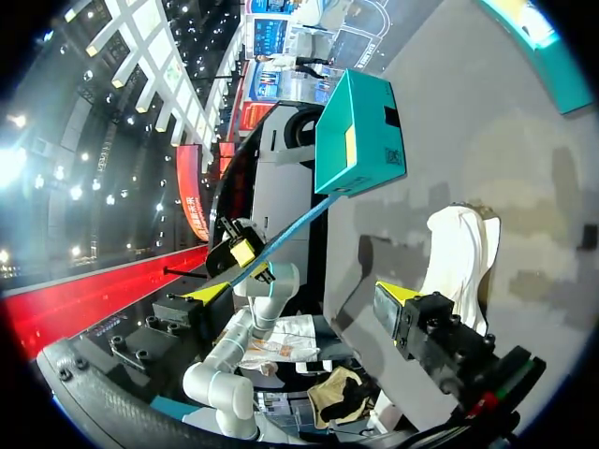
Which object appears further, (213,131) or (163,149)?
(213,131)

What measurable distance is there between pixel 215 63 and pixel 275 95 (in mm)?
3295

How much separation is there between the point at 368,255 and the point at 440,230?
0.398 meters

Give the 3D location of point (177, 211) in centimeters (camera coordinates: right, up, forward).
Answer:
(-456.3, 12.9, 615.1)

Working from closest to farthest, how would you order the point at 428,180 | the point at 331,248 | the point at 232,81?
the point at 428,180 < the point at 331,248 < the point at 232,81

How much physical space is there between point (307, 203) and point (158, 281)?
5901 mm

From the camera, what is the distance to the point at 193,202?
5.807 metres

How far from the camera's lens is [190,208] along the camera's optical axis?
18.999 ft

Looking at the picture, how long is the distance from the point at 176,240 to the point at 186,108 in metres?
4.908

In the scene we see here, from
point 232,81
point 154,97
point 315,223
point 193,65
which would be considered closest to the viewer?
point 315,223

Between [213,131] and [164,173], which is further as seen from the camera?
[213,131]

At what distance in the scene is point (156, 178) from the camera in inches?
200.18

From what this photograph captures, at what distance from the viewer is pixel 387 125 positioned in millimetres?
429

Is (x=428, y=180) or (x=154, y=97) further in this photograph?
(x=154, y=97)

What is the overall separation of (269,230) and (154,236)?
506.4cm

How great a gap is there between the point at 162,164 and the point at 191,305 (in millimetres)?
7181

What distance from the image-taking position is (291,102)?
9.461 feet

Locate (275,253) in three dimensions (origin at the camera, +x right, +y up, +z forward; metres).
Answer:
(-0.381, -0.510, 2.650)

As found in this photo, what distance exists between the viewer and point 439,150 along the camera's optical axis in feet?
1.035

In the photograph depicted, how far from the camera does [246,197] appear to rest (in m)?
2.677

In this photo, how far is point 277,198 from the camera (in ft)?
8.825

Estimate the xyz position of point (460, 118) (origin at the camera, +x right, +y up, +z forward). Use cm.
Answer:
(28.6, 17.8, 24.6)

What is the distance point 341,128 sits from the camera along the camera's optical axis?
0.765 metres
